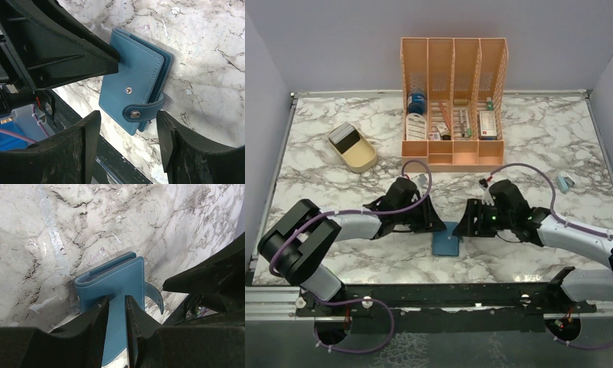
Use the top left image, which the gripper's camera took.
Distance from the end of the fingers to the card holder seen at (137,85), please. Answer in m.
~0.037 meters

